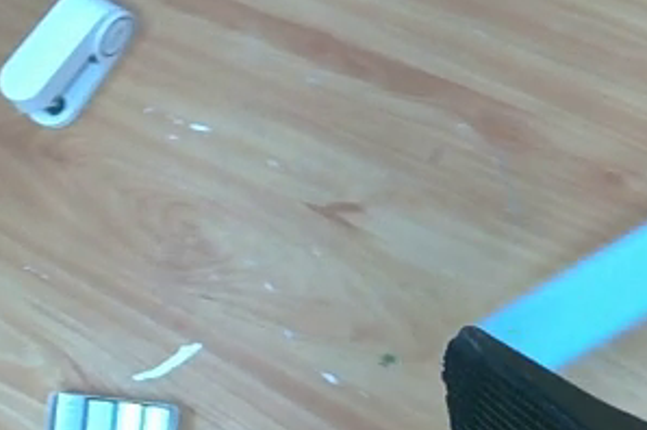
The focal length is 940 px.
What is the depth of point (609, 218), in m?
0.372
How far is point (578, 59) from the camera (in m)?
0.385
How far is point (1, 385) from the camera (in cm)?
43.5
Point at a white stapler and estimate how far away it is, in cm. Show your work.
Pixel: (61, 61)
Opposite edges: (25, 111), (108, 0)
Size in the image = √((108 − 25)² + (111 − 0)²) = 139 px
True size ≈ 6.2 cm
Depth = focal length × true size ÷ size in the image = 940 × 6.2 ÷ 139 = 41.9 cm
